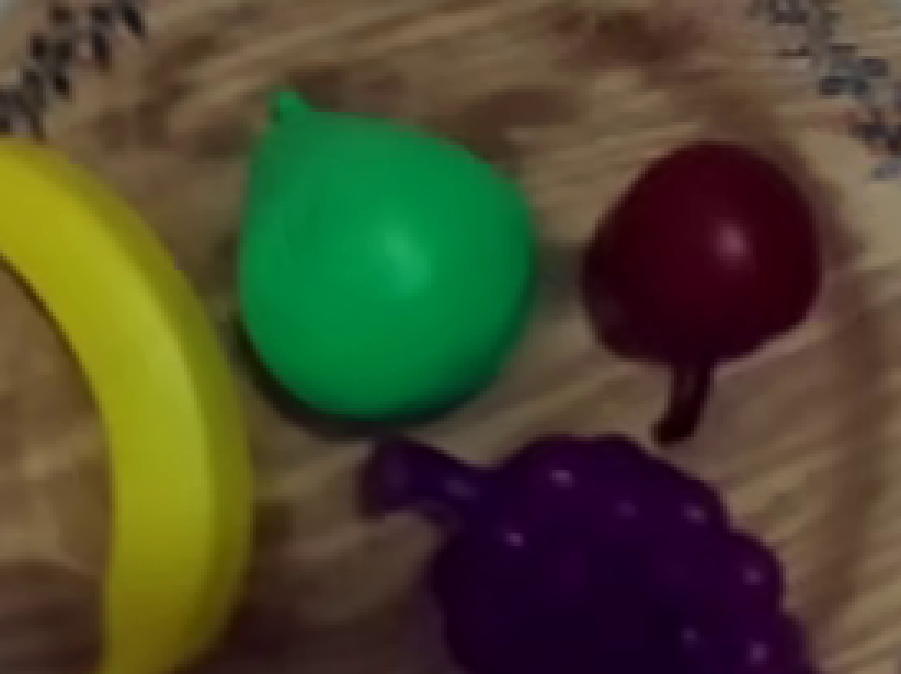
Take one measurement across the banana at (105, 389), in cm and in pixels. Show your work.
True size ≈ 13.3 cm
Opposite edges: (39, 146), (182, 669)
Apparent size = √((182 - 39)² + (669 - 146)²) = 542 px
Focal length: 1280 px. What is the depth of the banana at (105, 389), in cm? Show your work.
Depth = focal length × true size / apparent size = 1280 × 13.3 / 542 = 31.4 cm
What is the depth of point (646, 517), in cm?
26.8
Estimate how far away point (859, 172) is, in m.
0.306
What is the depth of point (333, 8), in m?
0.319
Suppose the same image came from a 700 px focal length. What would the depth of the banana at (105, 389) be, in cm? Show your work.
Depth = focal length × true size / apparent size = 700 × 13.3 / 542 = 17.2 cm
